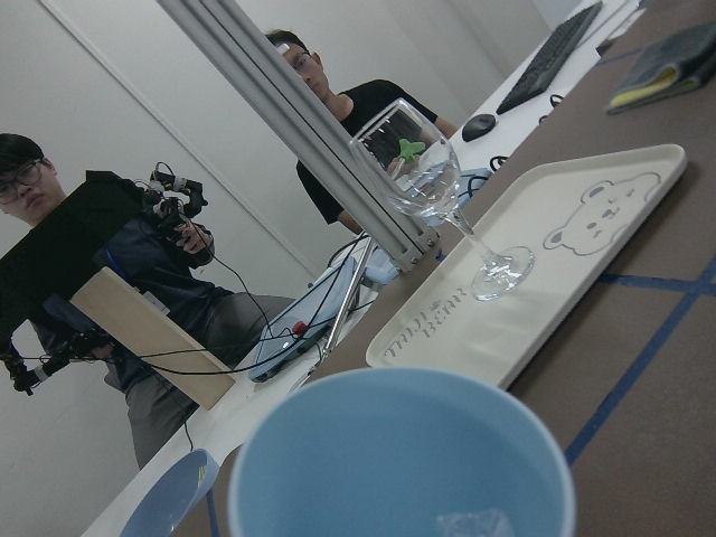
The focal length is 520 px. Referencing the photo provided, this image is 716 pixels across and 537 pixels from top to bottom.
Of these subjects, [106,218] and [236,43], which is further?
[106,218]

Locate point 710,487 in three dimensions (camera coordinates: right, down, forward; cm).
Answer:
(16.5, 10.1, 24.2)

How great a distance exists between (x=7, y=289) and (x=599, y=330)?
112.5cm

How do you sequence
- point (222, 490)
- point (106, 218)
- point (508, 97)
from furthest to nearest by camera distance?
1. point (508, 97)
2. point (106, 218)
3. point (222, 490)

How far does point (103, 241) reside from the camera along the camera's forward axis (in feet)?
3.66

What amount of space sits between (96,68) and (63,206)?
4.773ft

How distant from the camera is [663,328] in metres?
0.33

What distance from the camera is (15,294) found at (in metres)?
1.06

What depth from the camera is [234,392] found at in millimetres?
1172

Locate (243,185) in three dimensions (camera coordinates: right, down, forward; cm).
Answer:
(-55.3, -41.4, 249.6)

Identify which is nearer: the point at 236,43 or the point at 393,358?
the point at 393,358

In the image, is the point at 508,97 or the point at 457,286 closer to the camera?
the point at 457,286

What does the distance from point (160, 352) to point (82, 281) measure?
0.740 feet

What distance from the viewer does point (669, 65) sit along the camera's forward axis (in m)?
0.54

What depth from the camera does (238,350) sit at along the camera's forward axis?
56.46 inches

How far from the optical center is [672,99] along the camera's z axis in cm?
53.2

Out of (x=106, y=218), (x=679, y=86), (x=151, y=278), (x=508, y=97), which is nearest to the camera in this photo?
(x=679, y=86)

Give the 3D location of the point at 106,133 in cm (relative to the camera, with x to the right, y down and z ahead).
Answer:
(-109.4, -59.9, 225.8)

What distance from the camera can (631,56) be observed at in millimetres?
689

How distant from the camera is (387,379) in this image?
8.53 inches

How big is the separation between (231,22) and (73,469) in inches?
92.49

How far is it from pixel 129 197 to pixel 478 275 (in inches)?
34.24

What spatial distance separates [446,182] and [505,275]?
0.367 feet
